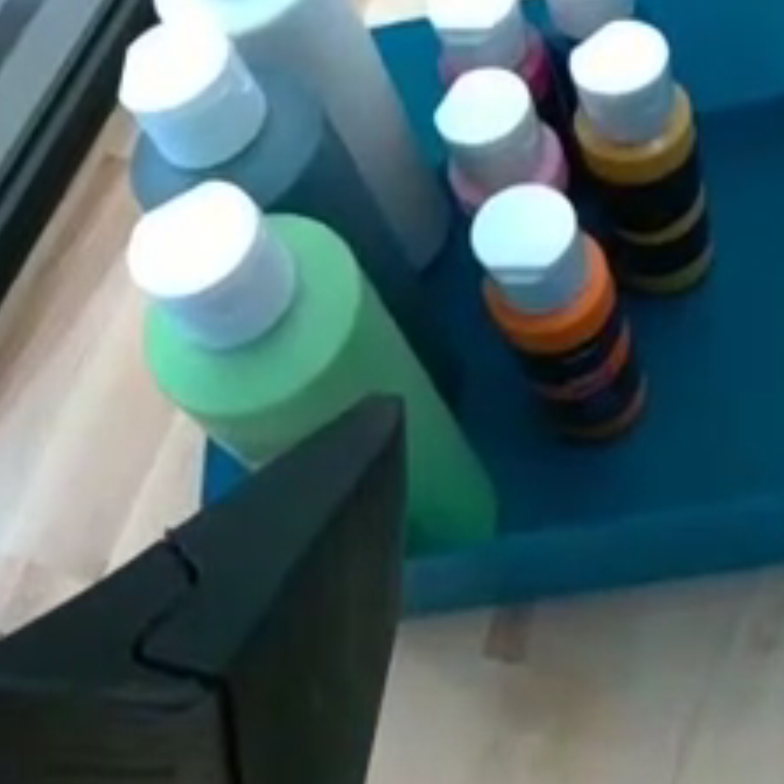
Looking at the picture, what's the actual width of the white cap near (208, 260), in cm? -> For the white cap near (208, 260), the width is 2.6 centimeters.
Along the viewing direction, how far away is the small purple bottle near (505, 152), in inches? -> The z-distance from the camera to the small purple bottle near (505, 152) is 11.8 inches.
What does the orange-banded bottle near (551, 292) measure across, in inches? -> The orange-banded bottle near (551, 292) is roughly 1.2 inches across.
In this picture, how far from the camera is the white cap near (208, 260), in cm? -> In camera coordinates, the white cap near (208, 260) has a depth of 21.4 centimeters.
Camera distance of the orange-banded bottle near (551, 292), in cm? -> The distance between the lens and the orange-banded bottle near (551, 292) is 28.1 centimeters.
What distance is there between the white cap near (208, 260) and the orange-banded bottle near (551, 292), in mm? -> The white cap near (208, 260) and the orange-banded bottle near (551, 292) are 95 millimeters apart.
